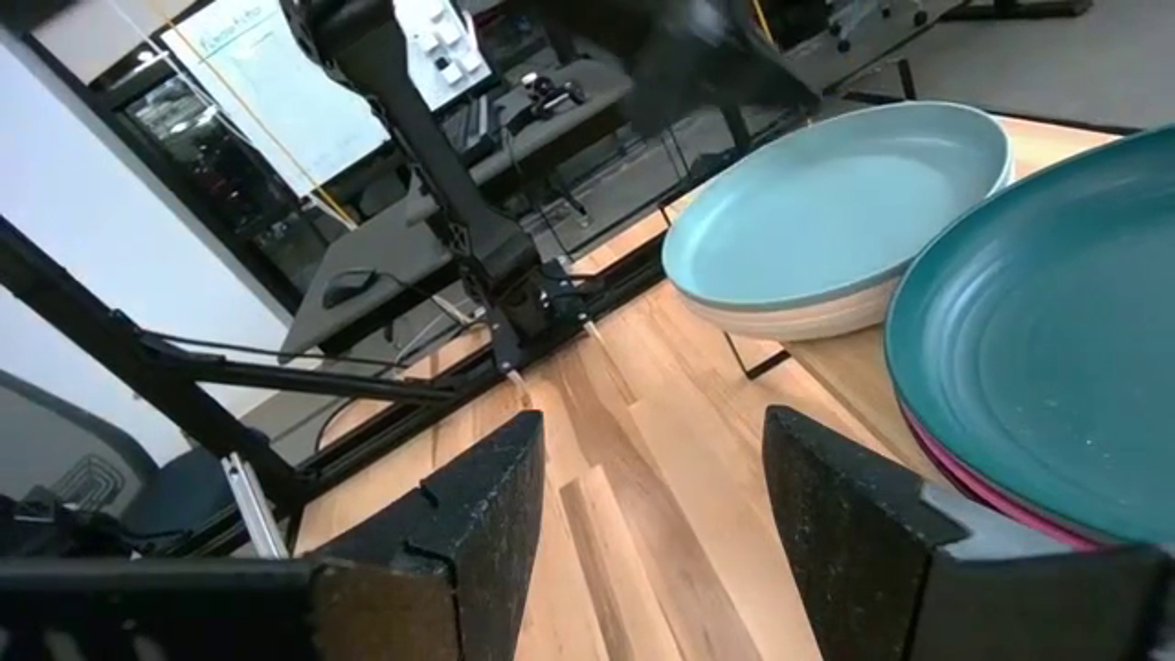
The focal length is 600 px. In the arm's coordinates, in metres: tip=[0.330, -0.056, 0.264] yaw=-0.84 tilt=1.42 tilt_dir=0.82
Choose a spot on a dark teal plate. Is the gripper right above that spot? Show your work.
Dark teal plate: pixel (1030, 329)
Spot straight below the gripper: below the image
Gap right in the image ≈ 0.114 m
Gap up in the image ≈ 0.106 m
Image right, in the arm's axes = (cos(yaw), sin(yaw)) = (cos(-0.84), sin(-0.84)) = (0.667, -0.745)
Image up, in the arm's axes = (-sin(yaw), cos(yaw)) = (0.745, 0.667)
Move = gap right · image right + gap up · image up = 0.114 · (0.667, -0.745) + 0.106 · (0.745, 0.667) = (0.155, -0.014) m
Target = tip + move = (0.330, -0.056) + (0.155, -0.014) = (0.485, -0.070) m
Distance to move = √(0.155² + (-0.014)²) = 0.156 m
Lined up (within 0.02 m)? 0.156 ≥ 0.02, so no
